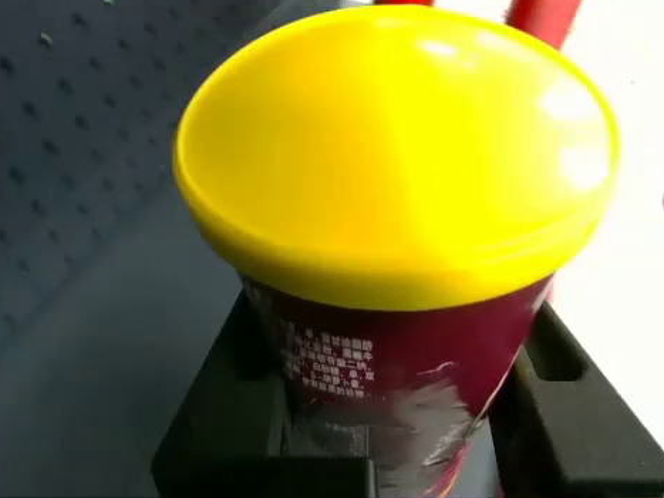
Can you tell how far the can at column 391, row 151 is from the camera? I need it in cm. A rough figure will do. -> Along the camera's viewing axis, the can at column 391, row 151 is 6 centimetres out.
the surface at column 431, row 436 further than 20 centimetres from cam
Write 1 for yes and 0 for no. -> 0
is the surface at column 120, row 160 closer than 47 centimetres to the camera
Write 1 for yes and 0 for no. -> 1
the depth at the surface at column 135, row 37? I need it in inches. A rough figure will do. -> From the viewpoint of this photo, the surface at column 135, row 37 is 13 inches away.
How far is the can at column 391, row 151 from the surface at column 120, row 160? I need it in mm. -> The estimated distance from the surface at column 120, row 160 to the can at column 391, row 151 is 339 millimetres.
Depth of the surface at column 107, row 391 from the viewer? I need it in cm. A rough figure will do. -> The z-distance from the camera to the surface at column 107, row 391 is 28 centimetres.
